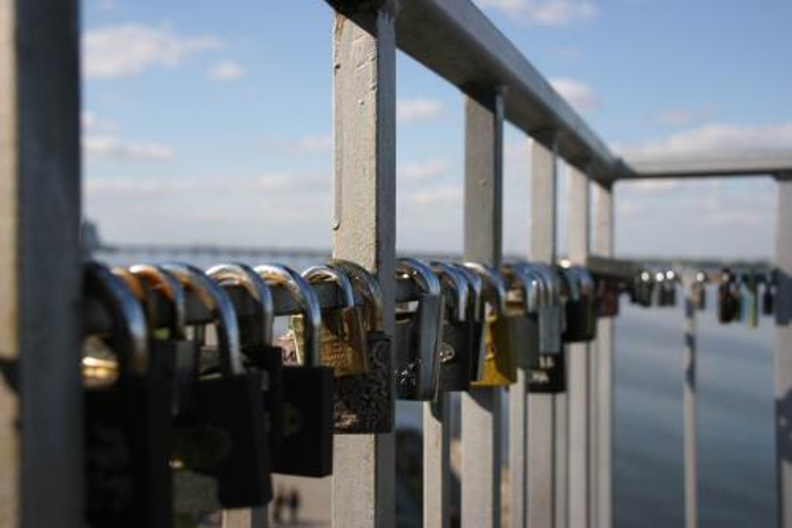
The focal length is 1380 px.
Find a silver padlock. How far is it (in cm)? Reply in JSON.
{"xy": [418, 335], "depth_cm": 69.4}
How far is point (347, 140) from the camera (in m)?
0.684
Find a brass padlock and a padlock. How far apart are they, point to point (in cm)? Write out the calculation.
Brass padlock: pixel (496, 332), depth ≈ 82.5 cm
Padlock: pixel (220, 416), depth ≈ 51.6 cm
Offset in the image plane ≈ 12.7 cm
Depth offset = 82.5 - 51.6 = 30.9 cm
Distance = √(offset in the image plane² + depth offset²) = √(12.7² + 30.9²) = 33.4 cm
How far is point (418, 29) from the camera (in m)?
0.738
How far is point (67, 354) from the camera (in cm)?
48.6
